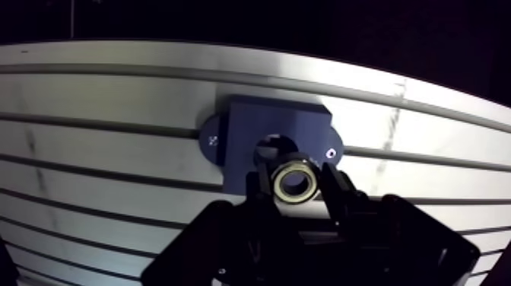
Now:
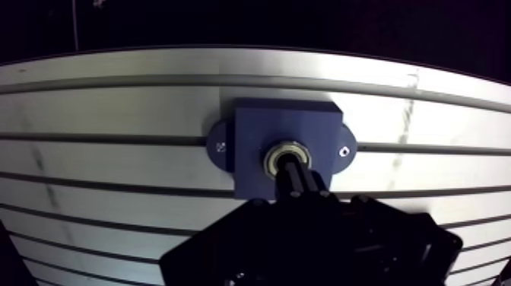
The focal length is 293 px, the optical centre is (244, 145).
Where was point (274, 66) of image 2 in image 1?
[270, 67]
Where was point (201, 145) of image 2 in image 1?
[193, 138]
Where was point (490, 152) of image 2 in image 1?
[472, 165]
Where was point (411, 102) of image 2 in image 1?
[397, 110]
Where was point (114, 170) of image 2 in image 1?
[106, 158]
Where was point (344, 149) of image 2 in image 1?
[331, 151]
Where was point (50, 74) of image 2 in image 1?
[52, 57]
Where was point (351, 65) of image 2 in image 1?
[343, 72]
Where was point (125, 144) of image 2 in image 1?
[120, 132]
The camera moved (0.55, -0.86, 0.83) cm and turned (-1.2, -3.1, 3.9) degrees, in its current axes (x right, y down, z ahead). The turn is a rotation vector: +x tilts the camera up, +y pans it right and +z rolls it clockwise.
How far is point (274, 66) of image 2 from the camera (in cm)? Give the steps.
In image 1: (270, 67)
Lens distortion: small
With the camera's turn undone = (270, 67) rotated by (1.2, 3.1, -3.9) degrees = (281, 58)
Disparity in y = 58 - 66 = -8 px, too small to triangulate
Estimated depth: about 20.4 cm
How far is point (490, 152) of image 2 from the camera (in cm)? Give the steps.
In image 1: (472, 165)
Lens distortion: too large to triangulate
Estimated depth: about 23.5 cm
